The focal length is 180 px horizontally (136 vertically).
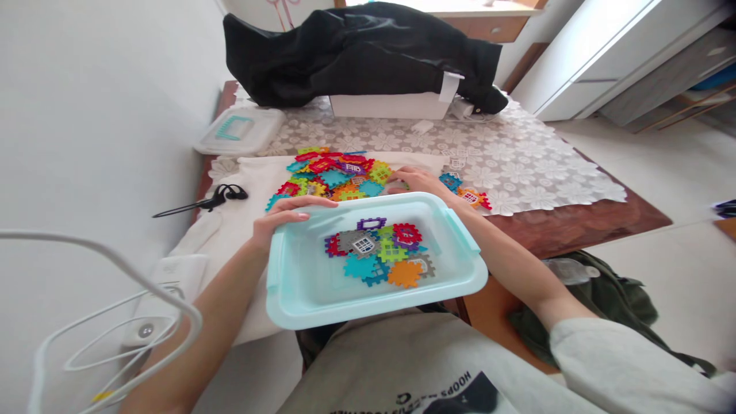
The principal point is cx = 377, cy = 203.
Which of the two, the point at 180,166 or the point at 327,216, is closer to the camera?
the point at 327,216

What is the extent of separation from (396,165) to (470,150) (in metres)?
0.236

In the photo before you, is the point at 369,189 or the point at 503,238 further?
the point at 369,189

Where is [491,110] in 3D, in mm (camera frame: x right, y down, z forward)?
(373, -403, 594)

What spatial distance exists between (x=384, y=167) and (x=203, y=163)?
456 millimetres

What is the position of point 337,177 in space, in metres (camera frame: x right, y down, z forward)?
(-0.084, -0.073, 0.389)

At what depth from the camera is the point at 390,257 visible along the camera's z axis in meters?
0.317

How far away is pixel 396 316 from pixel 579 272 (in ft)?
1.558

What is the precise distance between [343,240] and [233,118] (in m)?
0.565

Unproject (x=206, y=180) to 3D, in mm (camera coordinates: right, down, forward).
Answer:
(-403, -72, 428)

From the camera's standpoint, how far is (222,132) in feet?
1.580

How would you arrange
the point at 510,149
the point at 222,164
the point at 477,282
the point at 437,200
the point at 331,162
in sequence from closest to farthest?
the point at 477,282 → the point at 437,200 → the point at 331,162 → the point at 222,164 → the point at 510,149

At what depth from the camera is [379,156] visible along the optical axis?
45.1cm

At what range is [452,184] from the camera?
428 mm

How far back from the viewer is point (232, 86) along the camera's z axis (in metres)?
0.635

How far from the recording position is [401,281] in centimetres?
27.9

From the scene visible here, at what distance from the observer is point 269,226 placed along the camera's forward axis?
23.5cm

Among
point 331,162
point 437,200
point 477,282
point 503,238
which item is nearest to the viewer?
point 477,282

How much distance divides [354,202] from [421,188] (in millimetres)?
140

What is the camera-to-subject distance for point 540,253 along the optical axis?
1.212 ft

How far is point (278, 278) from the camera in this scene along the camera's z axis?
199 mm

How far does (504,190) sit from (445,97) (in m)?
0.338

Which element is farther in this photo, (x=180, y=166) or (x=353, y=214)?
(x=180, y=166)
